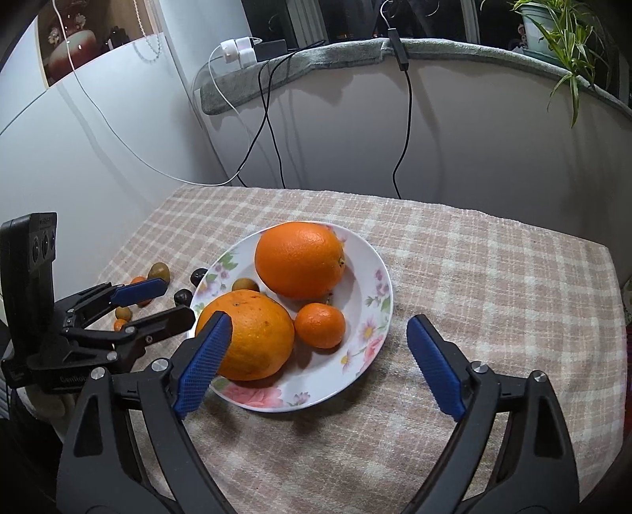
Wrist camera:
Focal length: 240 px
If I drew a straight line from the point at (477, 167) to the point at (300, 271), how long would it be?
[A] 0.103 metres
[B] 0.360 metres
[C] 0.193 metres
[B]
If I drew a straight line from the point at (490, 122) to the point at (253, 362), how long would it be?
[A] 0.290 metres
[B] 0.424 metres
[B]
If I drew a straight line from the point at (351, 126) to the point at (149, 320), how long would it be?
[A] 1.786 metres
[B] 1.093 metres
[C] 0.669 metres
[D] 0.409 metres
[D]
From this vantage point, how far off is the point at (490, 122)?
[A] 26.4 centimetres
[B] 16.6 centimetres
[A]
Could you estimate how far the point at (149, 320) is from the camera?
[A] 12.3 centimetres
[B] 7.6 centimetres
[A]
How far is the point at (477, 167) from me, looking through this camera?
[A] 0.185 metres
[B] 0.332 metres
[B]
